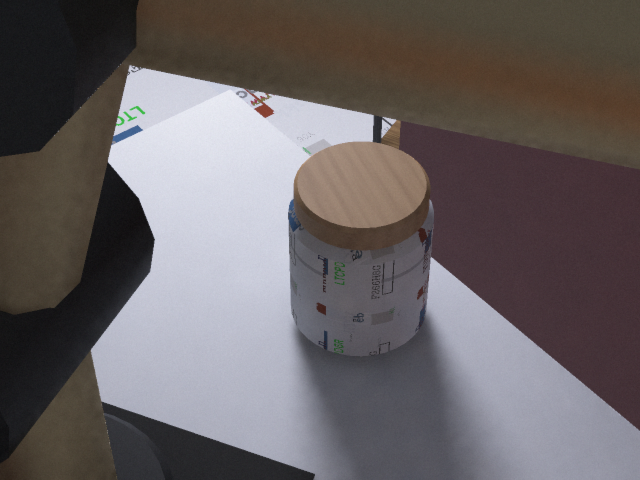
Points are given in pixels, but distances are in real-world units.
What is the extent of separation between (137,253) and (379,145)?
206 millimetres

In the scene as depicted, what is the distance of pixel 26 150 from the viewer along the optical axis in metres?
0.301

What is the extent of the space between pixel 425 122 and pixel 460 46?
0.032 meters

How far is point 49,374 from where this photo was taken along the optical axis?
0.418 m

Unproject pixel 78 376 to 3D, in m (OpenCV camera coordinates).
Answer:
(-0.090, 0.051, 0.462)

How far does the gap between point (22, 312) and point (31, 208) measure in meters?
0.058

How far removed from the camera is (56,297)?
411 mm

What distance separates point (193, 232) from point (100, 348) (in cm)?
9.8

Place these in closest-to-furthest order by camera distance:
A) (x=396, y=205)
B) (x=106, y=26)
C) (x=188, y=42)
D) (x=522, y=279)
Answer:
(x=106, y=26), (x=188, y=42), (x=396, y=205), (x=522, y=279)

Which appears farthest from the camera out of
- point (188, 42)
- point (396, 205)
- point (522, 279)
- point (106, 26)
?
point (522, 279)

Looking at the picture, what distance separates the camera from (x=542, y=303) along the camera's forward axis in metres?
0.933

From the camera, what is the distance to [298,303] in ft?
2.113

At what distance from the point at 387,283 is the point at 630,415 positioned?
0.371 meters

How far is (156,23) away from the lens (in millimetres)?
296

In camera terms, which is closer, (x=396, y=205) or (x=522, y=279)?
(x=396, y=205)

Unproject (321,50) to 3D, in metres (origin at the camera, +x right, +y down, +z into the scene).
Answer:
(0.000, -0.045, 0.297)

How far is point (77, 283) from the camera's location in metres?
0.425

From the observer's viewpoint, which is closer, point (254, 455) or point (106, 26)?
point (106, 26)

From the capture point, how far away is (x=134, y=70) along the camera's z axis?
1889mm

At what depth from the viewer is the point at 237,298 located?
682 mm

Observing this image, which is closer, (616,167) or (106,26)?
(106,26)

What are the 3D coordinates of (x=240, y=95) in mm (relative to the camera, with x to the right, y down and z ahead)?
(-118, -215, 1844)

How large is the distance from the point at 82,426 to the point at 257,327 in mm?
199
